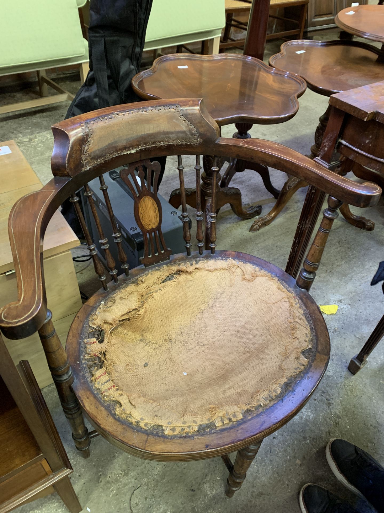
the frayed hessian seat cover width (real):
49 cm
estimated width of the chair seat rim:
48 cm
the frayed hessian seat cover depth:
112 cm
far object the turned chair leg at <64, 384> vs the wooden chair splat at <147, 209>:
the wooden chair splat
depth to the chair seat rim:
96 cm
